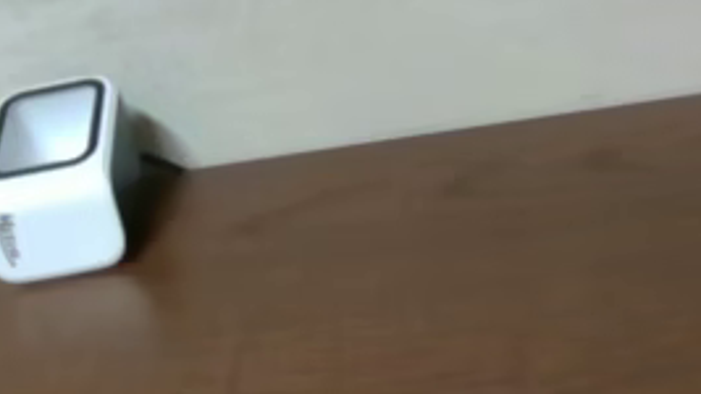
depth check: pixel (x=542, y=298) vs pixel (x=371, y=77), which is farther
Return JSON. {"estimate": "pixel (x=371, y=77)"}
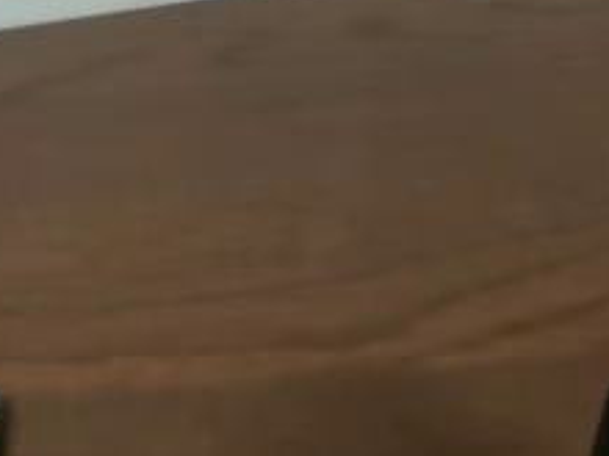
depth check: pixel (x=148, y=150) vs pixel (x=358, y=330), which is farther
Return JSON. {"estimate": "pixel (x=148, y=150)"}
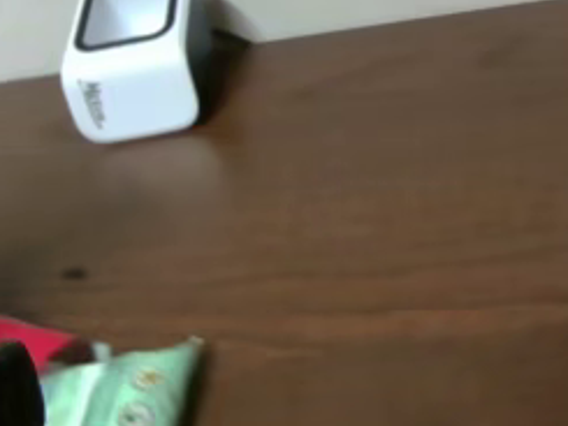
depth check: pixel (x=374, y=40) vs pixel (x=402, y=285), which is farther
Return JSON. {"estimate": "pixel (x=374, y=40)"}
